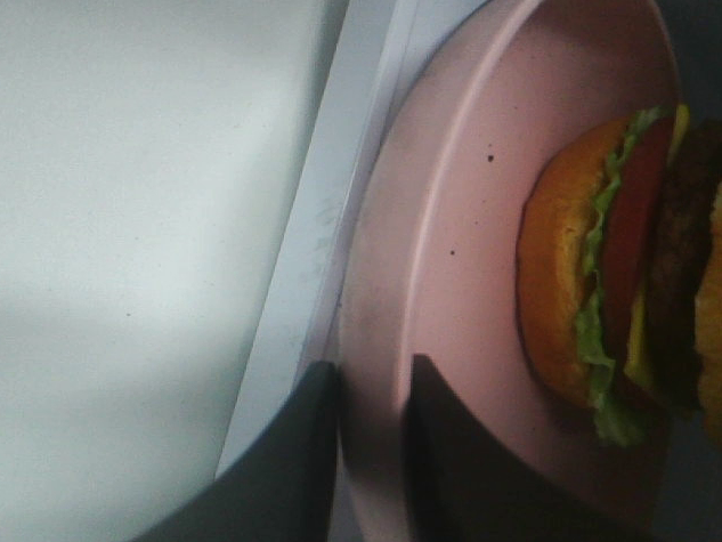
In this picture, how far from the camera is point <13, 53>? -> 137mm.
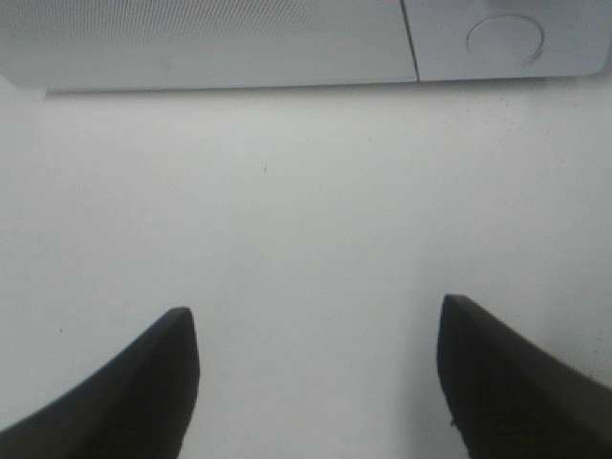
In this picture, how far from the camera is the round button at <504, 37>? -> 225mm.
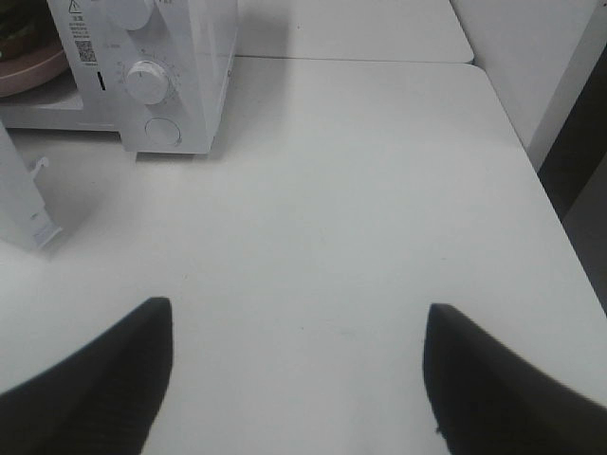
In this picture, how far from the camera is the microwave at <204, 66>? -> 449mm.
